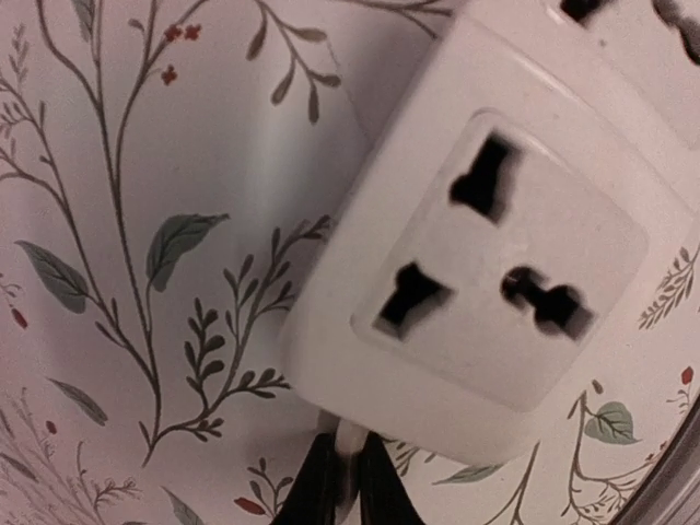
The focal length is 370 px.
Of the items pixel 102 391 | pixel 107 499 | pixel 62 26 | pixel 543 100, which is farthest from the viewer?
pixel 107 499

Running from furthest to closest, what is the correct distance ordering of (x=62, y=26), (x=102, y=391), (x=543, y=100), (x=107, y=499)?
(x=107, y=499), (x=102, y=391), (x=62, y=26), (x=543, y=100)

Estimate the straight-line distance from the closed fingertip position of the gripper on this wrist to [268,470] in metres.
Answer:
0.028

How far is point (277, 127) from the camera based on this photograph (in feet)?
0.230

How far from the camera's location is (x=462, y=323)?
0.156 feet

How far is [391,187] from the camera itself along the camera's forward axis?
1.69 inches

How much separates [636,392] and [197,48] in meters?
0.149

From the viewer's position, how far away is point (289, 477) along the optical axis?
10.0 centimetres

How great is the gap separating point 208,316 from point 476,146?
7.0cm

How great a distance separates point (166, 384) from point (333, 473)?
5.1cm

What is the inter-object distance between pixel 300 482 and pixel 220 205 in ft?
0.202

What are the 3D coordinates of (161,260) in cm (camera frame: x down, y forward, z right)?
(0.1, 8.0, -4.3)

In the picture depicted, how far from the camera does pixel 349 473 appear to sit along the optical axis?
87 millimetres

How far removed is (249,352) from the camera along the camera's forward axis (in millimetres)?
86

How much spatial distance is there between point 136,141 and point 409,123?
64 mm

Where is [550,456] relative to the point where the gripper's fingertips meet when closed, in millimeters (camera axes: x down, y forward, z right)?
(10, 1, 64)

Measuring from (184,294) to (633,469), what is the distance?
0.545 ft

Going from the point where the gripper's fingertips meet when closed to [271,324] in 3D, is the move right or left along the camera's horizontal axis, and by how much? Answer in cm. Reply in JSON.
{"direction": "left", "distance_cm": 1.7}

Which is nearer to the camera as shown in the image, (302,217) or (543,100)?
(543,100)

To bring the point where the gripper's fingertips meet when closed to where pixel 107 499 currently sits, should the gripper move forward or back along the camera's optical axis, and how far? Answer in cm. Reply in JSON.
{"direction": "forward", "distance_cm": 2.3}

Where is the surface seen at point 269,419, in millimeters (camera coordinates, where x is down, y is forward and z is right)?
(43, 92, -21)

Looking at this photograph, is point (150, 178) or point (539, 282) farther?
point (150, 178)

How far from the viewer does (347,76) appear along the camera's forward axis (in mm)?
67

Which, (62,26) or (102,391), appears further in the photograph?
(102,391)

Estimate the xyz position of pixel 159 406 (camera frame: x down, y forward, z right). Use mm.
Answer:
(44, 94, -55)

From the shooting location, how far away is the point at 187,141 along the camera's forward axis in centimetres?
7.2

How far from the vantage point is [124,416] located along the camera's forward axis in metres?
0.097
